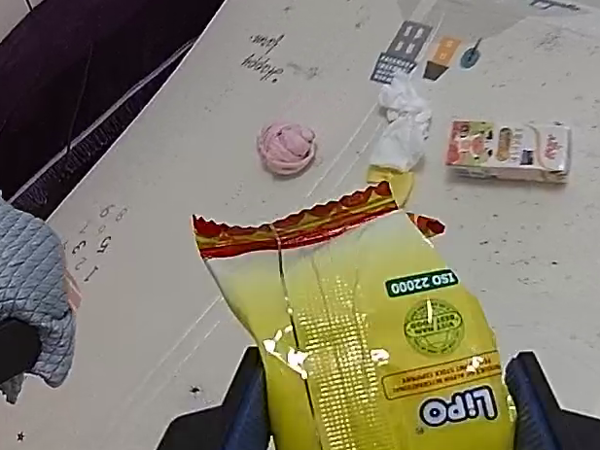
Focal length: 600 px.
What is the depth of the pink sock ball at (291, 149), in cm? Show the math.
Real span ~ 7.1 cm
Opposite edges: (256, 149), (317, 149)
Apparent span = 317 - 256 = 61 px
Distance = focal length * real span / apparent span = 600 * 7.1 / 61 = 69.8 cm
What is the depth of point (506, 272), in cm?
55.9
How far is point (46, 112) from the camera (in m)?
0.781
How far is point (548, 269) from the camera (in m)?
0.548
